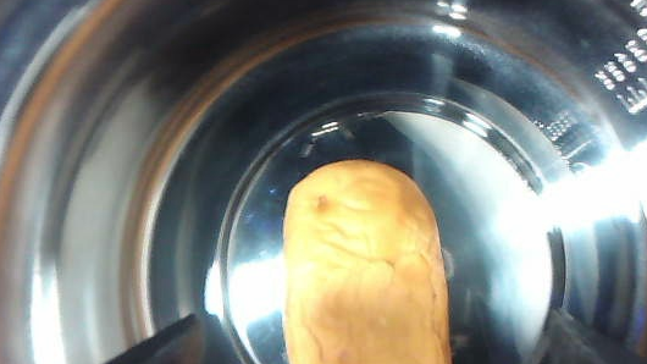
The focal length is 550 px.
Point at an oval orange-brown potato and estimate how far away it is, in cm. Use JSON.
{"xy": [366, 308], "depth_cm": 15.0}
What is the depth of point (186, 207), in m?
0.206
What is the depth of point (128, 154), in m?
0.181
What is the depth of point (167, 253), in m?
0.200
